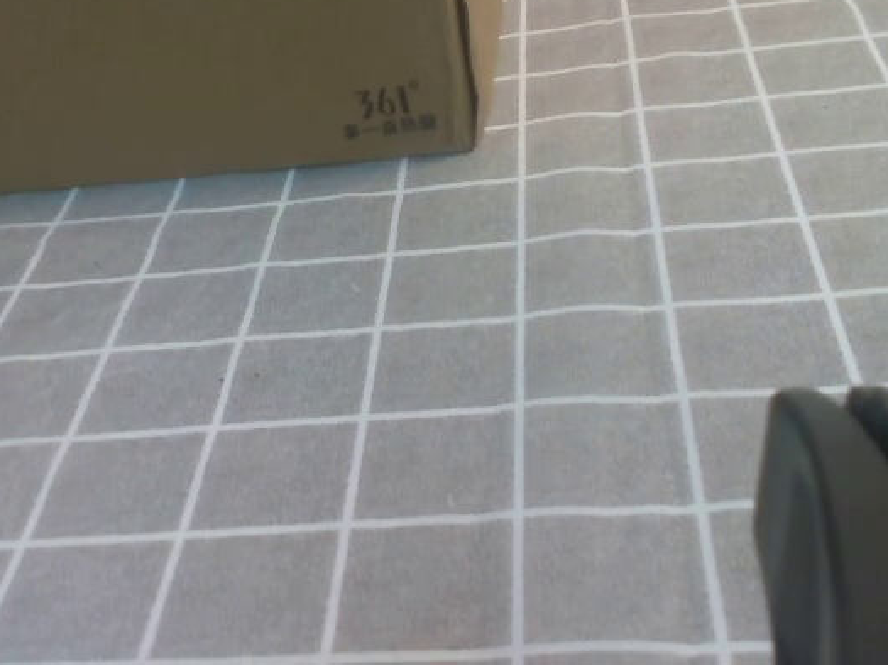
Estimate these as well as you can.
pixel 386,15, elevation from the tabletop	6.8 cm
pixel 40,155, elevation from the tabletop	1.7 cm
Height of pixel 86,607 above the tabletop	0.0 cm
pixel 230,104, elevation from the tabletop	3.5 cm
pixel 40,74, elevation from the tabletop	5.5 cm
